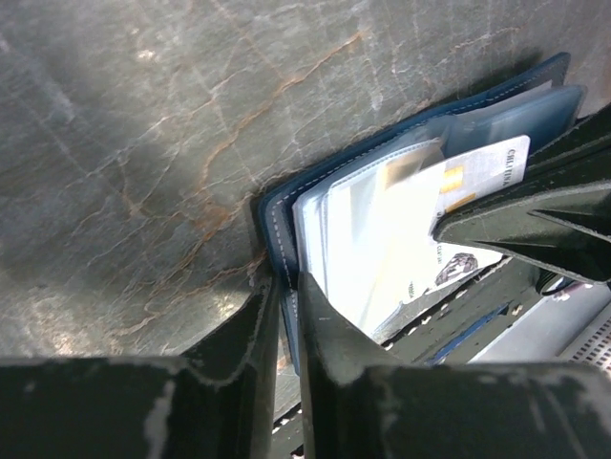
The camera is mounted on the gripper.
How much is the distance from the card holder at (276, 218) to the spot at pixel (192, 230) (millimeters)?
26
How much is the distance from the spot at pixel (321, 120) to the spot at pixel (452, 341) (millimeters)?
245
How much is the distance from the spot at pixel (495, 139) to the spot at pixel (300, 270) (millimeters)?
92
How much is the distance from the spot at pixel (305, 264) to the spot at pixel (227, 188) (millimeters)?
40
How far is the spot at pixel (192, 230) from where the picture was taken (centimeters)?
11.8
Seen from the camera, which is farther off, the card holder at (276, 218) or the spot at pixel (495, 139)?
spot at pixel (495, 139)
